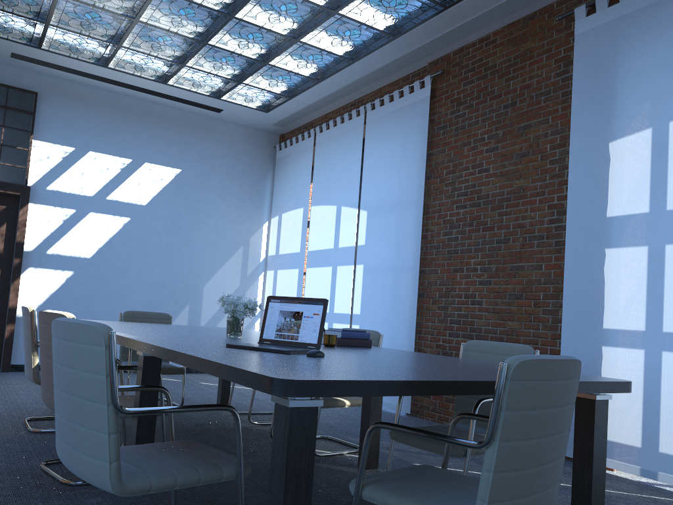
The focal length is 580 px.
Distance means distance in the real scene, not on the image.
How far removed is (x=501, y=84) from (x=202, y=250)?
17.0 feet

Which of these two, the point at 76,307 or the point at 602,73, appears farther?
the point at 76,307

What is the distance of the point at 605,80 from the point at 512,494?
3985 millimetres

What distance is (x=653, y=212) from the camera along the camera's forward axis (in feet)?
14.0

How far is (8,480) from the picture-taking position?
3.13 metres

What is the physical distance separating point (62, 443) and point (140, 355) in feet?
3.37

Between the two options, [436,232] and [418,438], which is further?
[436,232]

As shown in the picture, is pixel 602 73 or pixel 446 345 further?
pixel 446 345

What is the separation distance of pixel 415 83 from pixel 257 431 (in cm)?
426

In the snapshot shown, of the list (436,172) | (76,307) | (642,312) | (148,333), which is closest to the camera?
(148,333)

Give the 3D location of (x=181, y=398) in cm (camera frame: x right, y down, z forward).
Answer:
(-170, 134, 636)

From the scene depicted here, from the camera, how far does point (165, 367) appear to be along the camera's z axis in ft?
18.4

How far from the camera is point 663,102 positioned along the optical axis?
14.0ft

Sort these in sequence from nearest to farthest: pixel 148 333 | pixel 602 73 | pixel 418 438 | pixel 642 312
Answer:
1. pixel 418 438
2. pixel 148 333
3. pixel 642 312
4. pixel 602 73

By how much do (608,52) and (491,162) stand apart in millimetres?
1417

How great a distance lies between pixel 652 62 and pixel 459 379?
360 centimetres

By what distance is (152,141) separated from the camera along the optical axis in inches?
341

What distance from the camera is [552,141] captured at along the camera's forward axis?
5.16m

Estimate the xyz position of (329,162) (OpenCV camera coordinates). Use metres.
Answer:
(-0.10, -1.60, 8.20)

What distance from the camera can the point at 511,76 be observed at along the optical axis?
5.63 m

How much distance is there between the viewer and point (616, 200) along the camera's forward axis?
4508 millimetres

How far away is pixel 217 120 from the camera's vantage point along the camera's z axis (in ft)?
30.2

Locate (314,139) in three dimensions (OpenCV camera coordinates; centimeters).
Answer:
(-33, -207, 885)
